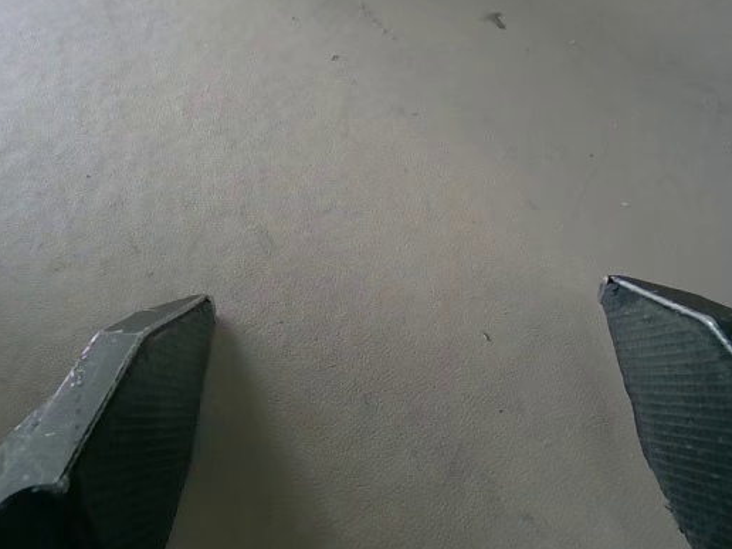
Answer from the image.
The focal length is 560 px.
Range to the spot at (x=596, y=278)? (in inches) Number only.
5
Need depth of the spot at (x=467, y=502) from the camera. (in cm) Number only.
9
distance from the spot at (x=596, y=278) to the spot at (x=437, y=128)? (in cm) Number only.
5
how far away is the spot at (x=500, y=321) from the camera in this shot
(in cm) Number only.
11
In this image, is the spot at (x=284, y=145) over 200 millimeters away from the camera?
No
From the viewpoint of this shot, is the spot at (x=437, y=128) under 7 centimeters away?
No
